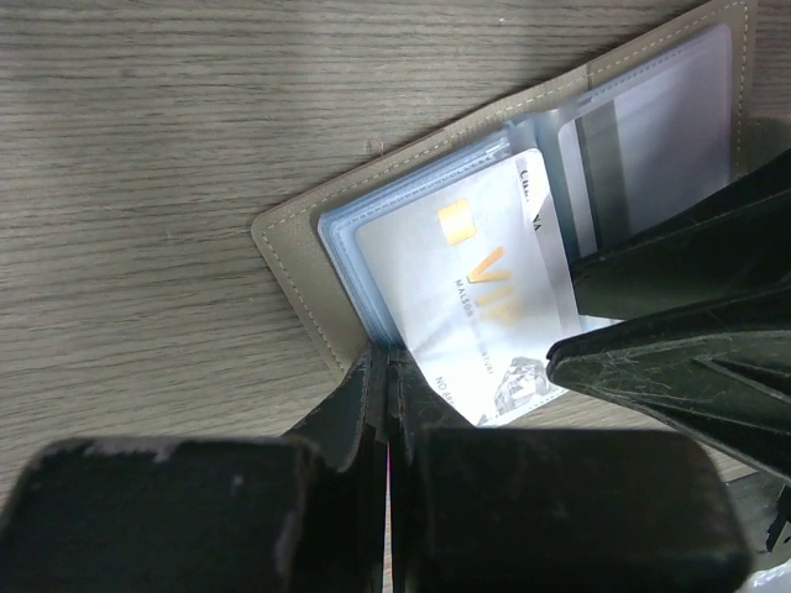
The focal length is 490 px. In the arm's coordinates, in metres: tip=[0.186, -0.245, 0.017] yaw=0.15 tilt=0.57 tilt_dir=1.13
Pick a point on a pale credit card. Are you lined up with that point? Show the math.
Pale credit card: pixel (476, 299)
Where the gripper would land: (379, 348)
Gap right in the image ≈ 0.025 m
Gap up in the image ≈ 0.020 m
Image right, in the arm's axes = (cos(yaw), sin(yaw)) = (cos(0.15), sin(0.15)) = (0.989, 0.149)
Image up, in the arm's axes = (-sin(yaw), cos(yaw)) = (-0.149, 0.989)
Move = gap right × image right + gap up × image up = 0.025 × (0.989, 0.149) + 0.020 × (-0.149, 0.989) = (0.022, 0.024) m
New position = tip + move = (0.186, -0.245) + (0.022, 0.024) = (0.208, -0.221) m
Length of the move = √(0.022² + 0.024²) = 0.033 m
Lined up (within 0.02 m)? 0.033 ≥ 0.02, so no
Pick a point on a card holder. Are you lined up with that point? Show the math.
Card holder: pixel (284, 231)
Where the gripper would land: (379, 348)
Gap right in the image ≈ -0.026 m
Gap up in the image ≈ 0.041 m
Image right, in the arm's axes = (cos(yaw), sin(yaw)) = (cos(0.15), sin(0.15)) = (0.989, 0.149)
Image up, in the arm's axes = (-sin(yaw), cos(yaw)) = (-0.149, 0.989)
Move = gap right × image right + gap up × image up = -0.026 × (0.989, 0.149) + 0.041 × (-0.149, 0.989) = (-0.032, 0.037) m
New position = tip + move = (0.186, -0.245) + (-0.032, 0.037) = (0.154, -0.208) m
Length of the move = √((-0.032)² + 0.037²) = 0.049 m
Lined up (within 0.02 m)? 0.049 ≥ 0.02, so no
